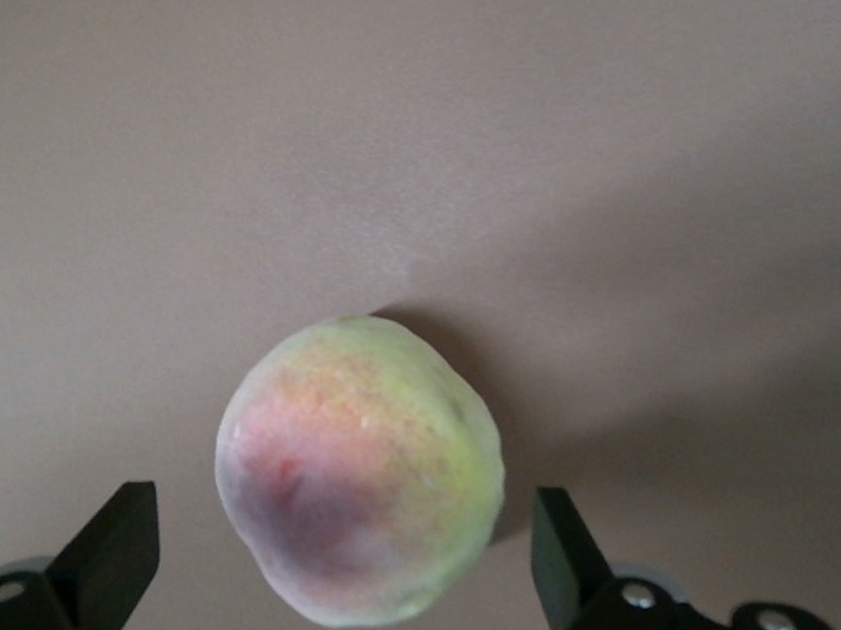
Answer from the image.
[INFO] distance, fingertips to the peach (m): 0.025
